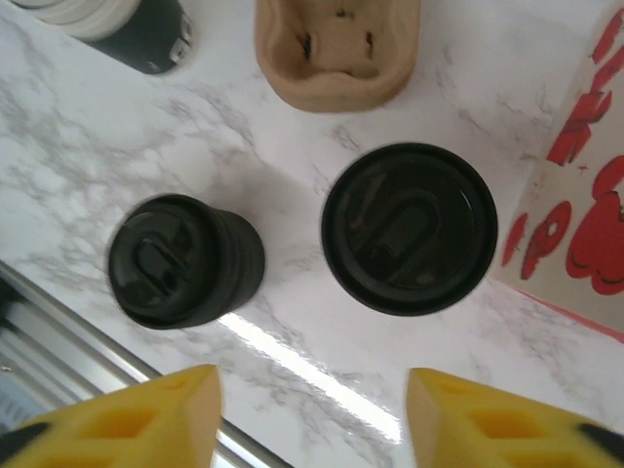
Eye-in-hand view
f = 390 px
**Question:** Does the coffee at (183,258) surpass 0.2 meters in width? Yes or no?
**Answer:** No.

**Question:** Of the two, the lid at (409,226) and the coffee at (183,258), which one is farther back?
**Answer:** The coffee.

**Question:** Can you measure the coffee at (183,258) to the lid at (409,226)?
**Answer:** 135 millimeters.

